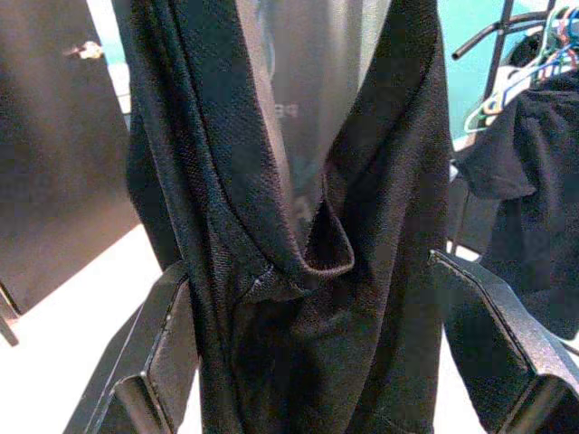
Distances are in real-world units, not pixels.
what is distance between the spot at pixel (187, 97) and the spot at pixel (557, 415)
roughly 3.8 inches
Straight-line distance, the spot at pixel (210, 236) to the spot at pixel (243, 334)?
It comes to 1.3 inches.
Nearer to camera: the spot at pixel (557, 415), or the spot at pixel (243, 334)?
Pretty sure it's the spot at pixel (557, 415).
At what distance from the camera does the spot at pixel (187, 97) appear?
Approximately 3.2 inches.
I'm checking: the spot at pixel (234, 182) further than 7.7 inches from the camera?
no
